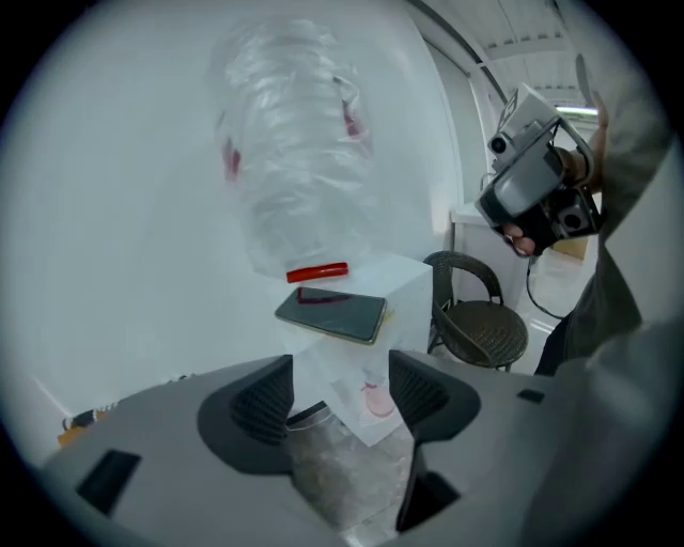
### Looking at this photo, what's the depth of the point at <268, 375>?
2.4 inches

### Looking at this photo, what's the depth of the point at <306, 241>?
8.3 inches

### Looking at this photo, what's the depth of the point at <366, 275>?
11.5 inches

### Looking at this photo, what's the depth of the point at <328, 136>?
6.5 inches

### Looking at this photo, what's the depth of the point at <211, 375>?
1.9 inches

### Looking at this photo, what's the depth of the point at <344, 174>?
7.7 inches

